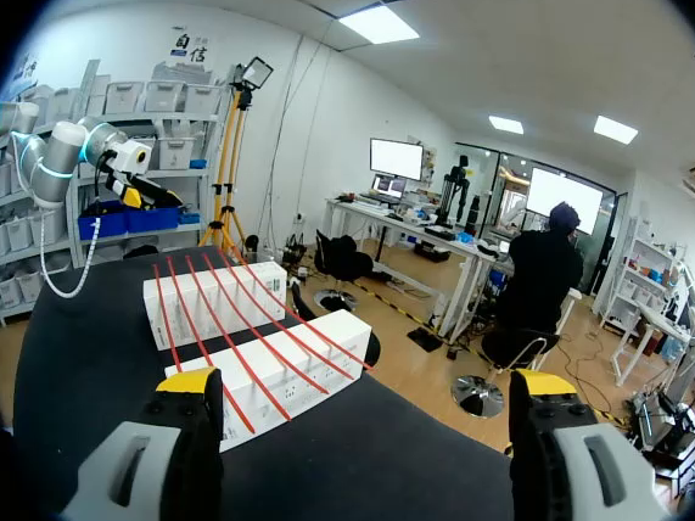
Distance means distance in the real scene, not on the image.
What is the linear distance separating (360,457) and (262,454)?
4.91 inches

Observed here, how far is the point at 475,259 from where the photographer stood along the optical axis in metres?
1.623

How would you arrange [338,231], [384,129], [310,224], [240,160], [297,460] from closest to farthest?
[297,460], [240,160], [338,231], [310,224], [384,129]

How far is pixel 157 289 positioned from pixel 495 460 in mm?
588

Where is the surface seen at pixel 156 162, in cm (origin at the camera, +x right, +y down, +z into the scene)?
(-144.0, -72.3, 141.6)

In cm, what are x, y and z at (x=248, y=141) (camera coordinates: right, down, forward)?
(-101.0, -118.7, 225.7)

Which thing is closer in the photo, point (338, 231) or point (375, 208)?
point (375, 208)

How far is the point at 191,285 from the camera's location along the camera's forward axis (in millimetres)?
378

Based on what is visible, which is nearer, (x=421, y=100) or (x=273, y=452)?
(x=273, y=452)

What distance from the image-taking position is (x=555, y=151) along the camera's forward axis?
3536 millimetres

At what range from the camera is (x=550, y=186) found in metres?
1.406

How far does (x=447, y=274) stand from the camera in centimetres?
334.7

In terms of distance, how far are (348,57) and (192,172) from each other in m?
2.535

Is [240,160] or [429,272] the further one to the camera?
[429,272]

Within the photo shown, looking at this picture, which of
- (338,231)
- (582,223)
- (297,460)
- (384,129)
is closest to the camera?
(297,460)

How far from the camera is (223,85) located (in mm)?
1590

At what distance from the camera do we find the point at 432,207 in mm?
4493

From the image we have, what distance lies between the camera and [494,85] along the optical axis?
89.99 inches

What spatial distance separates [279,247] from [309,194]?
0.759 metres

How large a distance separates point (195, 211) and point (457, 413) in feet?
8.105

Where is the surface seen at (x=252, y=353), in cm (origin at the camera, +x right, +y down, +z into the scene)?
(-11.2, 10.8, 27.2)

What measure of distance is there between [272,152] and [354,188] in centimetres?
147.3

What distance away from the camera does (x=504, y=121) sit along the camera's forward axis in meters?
3.325
